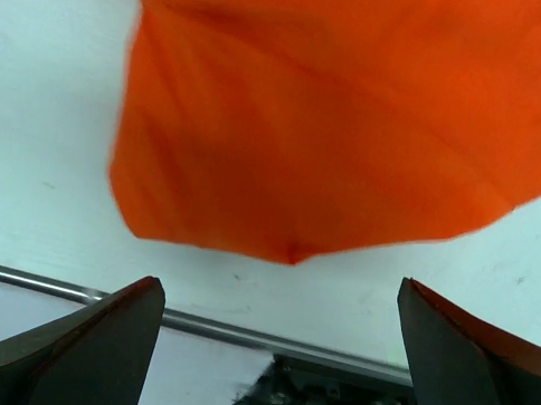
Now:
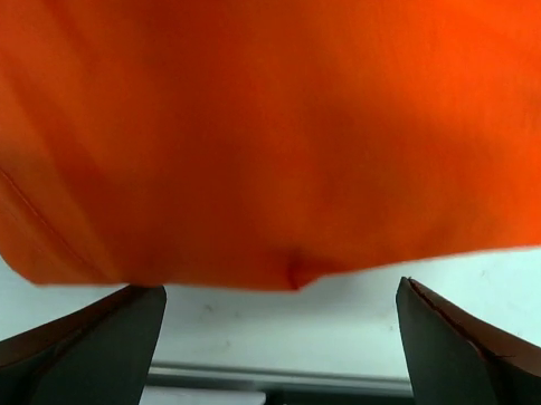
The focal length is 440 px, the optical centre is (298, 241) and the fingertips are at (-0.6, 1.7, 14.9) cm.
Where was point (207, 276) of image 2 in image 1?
[234, 246]
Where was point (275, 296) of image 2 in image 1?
[279, 267]
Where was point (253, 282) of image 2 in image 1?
[264, 255]
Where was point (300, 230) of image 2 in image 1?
[294, 220]
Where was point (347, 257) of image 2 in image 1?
[326, 242]
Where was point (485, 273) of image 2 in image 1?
[440, 272]
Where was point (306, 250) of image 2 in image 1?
[300, 236]
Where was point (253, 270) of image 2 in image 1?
[264, 245]
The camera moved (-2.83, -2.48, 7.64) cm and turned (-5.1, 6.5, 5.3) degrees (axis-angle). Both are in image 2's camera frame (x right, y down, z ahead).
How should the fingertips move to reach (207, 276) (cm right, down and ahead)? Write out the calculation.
In image 1: (234, 246)
Lens distortion: small
With the camera's turn undone = (234, 246) rotated by (5.1, -6.5, -5.3) degrees = (181, 215)
Parallax in y = 215 - 276 = -61 px
Pixels from centre = 215 - 241 = -26 px
Depth = (focal length * move down - pixels from centre * move ahead) / parallax = (440 * (-2.48) - (-26) * 7.64) / (-61) = (-1091.2 - (-198.64)) / (-61) = -892.56 / (-61) = 14.6 cm
Right of the camera = (x - centre x) * depth / focal length = (207 - 298) * 14.6 / 440 = -3.0 cm
Down from the camera = (y - centre y) * depth / focal length = (276 - 241) * 14.6 / 440 = 1.2 cm
Offset = (right, down, depth) - fingertips = (-3.0, 1.2, 14.6) - (-0.6, 1.7, 14.9) = (-2.4, -0.5, -0.3) cm
Between the fingers? maybe
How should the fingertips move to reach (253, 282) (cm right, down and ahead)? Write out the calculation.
In image 1: (264, 255)
Lens distortion: small
With the camera's turn undone = (264, 255) rotated by (5.1, -6.5, -5.3) degrees = (213, 221)
Parallax in y = 221 - 282 = -61 px
Pixels from centre = 221 - 241 = -20 px
Depth = (focal length * move down - pixels from centre * move ahead) / parallax = (440 * (-2.48) - (-20) * 7.64) / (-61) = (-1091.2 - (-152.8)) / (-61) = -938.4 / (-61) = 15.4 cm
Right of the camera = (x - centre x) * depth / focal length = (253 - 298) * 15.4 / 440 = -1.6 cm
Down from the camera = (y - centre y) * depth / focal length = (282 - 241) * 15.4 / 440 = 1.4 cm
Offset = (right, down, depth) - fingertips = (-1.6, 1.4, 15.4) - (-0.6, 1.7, 14.9) = (-1.0, -0.3, 0.5) cm
Between the fingers? yes
